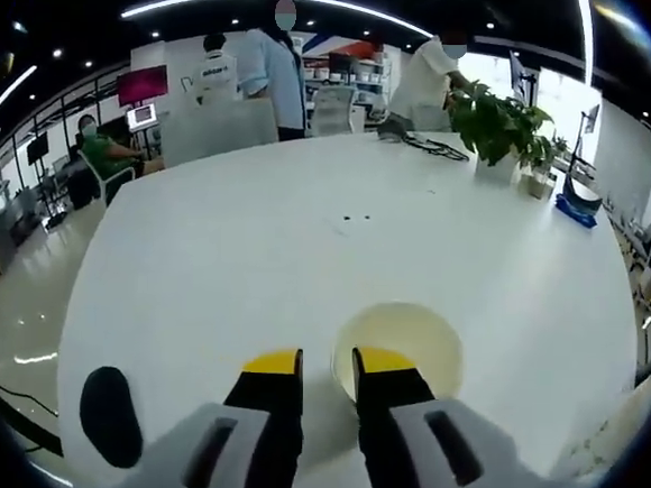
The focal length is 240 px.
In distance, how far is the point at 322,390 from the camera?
0.167 meters

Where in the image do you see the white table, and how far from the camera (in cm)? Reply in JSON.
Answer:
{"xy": [299, 238], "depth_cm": 33.3}

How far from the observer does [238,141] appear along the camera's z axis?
75.3 centimetres

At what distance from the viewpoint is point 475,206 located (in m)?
0.434

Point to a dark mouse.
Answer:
(109, 415)

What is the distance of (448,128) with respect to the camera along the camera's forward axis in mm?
1243

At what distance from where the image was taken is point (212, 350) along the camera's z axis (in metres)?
0.190

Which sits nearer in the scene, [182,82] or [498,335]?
[498,335]

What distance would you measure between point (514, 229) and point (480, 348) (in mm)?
316

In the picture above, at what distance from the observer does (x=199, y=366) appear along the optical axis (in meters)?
0.175

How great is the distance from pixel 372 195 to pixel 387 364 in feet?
1.300

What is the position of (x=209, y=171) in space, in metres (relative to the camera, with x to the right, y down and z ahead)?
(-0.323, -0.201, 0.583)

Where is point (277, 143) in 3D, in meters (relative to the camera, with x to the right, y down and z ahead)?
(-0.176, -0.371, 0.810)

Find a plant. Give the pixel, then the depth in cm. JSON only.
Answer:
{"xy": [498, 123], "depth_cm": 45.6}

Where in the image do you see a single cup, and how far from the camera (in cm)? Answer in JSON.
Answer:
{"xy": [402, 344], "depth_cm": 12.1}

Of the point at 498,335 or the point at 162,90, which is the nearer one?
the point at 498,335

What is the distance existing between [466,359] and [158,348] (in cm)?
30.3

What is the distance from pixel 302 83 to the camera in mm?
1105

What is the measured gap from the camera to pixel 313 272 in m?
0.280

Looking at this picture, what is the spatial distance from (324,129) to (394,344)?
2.234 m

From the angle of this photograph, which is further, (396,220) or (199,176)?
(199,176)
